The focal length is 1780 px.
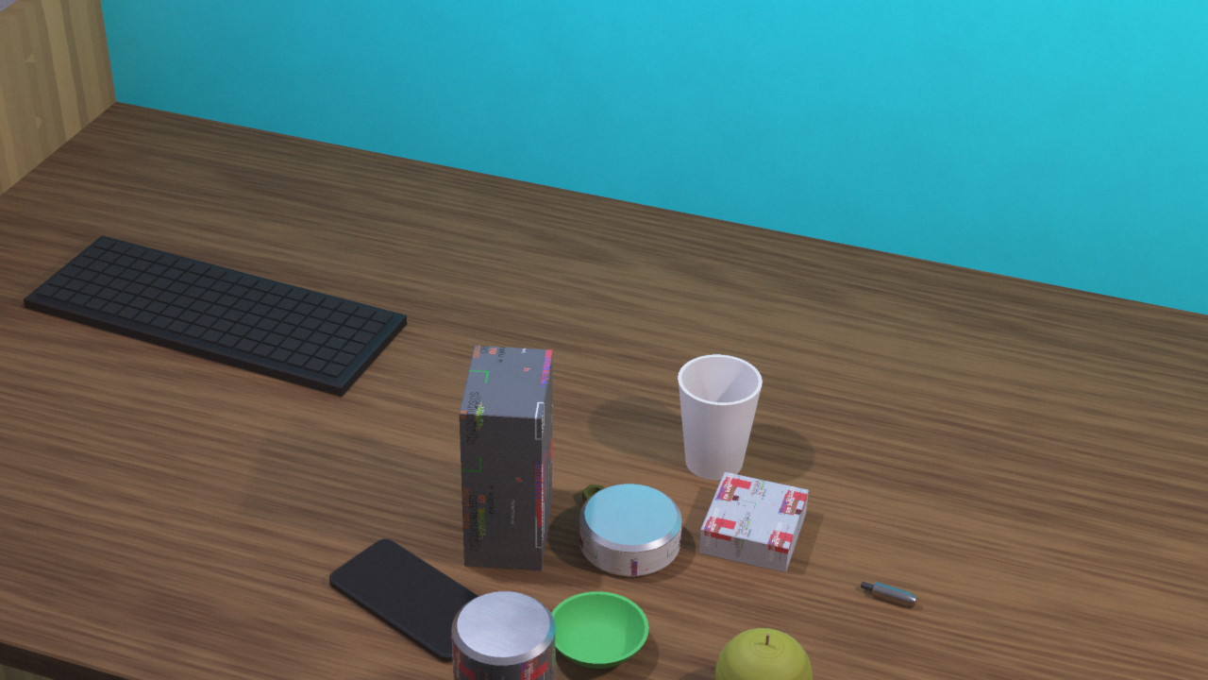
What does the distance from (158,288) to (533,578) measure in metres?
0.553

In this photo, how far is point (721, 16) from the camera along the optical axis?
1.796m

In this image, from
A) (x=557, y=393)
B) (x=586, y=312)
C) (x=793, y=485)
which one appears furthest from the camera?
(x=586, y=312)

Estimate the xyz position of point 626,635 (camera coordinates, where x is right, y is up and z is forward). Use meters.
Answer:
(0.018, -0.233, 1.404)

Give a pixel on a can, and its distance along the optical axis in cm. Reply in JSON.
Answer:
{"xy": [629, 530], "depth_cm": 146.2}

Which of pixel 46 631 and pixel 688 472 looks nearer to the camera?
pixel 46 631

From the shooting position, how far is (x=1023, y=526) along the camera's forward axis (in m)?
1.529

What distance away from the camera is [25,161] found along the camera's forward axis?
77.66 inches

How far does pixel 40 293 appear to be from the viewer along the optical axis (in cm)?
175.8

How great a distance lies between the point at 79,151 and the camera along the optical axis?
202.3cm

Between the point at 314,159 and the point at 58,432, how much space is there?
0.529 metres

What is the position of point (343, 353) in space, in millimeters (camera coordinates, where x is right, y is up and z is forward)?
(-247, -13, 1686)

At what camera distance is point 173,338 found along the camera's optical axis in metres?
1.706

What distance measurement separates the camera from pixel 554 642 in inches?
49.90

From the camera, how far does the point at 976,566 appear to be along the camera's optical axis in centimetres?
148.6

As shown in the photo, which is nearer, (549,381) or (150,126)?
(549,381)

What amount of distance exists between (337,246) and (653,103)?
36.6 centimetres

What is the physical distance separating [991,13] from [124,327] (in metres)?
0.888
